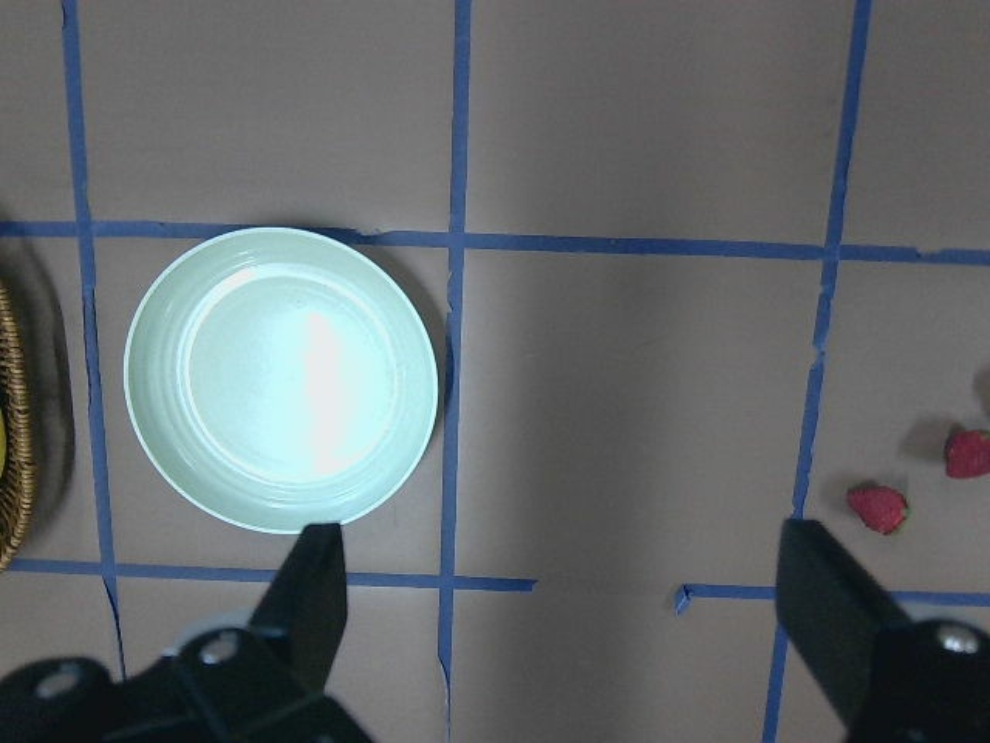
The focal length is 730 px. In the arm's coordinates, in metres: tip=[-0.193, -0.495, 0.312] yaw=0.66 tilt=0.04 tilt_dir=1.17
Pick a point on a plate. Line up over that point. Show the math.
Plate: at (280, 364)
Where the gripper would land: (519, 338)
Gap right in the image ≈ -0.154 m
Gap up in the image ≈ -0.014 m
Image right, in the arm's axes = (cos(yaw), sin(yaw)) = (cos(0.66), sin(0.66)) = (0.790, 0.613)
Image up, in the arm's axes = (-sin(yaw), cos(yaw)) = (-0.613, 0.790)
Move = gap right × image right + gap up × image up = -0.154 × (0.790, 0.613) + (-0.014) × (-0.613, 0.790) = (-0.113, -0.105) m
New position = tip + move = (-0.193, -0.495) + (-0.113, -0.105) = (-0.306, -0.600) m
Distance to move = √((-0.113)² + (-0.105)²) = 0.154 m
Already lined up (within 0.02 m)? 0.154 ≥ 0.02, so no
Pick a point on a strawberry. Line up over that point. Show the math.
Strawberry: at (877, 503)
Where the gripper would land: (519, 338)
Gap right in the image ≈ 0.230 m
Gap up in the image ≈ -0.109 m
Image right, in the arm's axes = (cos(yaw), sin(yaw)) = (cos(0.66), sin(0.66)) = (0.790, 0.613)
Image up, in the arm's axes = (-sin(yaw), cos(yaw)) = (-0.613, 0.790)
Move = gap right × image right + gap up × image up = 0.230 × (0.790, 0.613) + (-0.109) × (-0.613, 0.790) = (0.249, 0.055) m
New position = tip + move = (-0.193, -0.495) + (0.249, 0.055) = (0.056, -0.440) m
Distance to move = √(0.249² + 0.055²) = 0.255 m
Already lined up (within 0.02 m)? 0.255 ≥ 0.02, so no
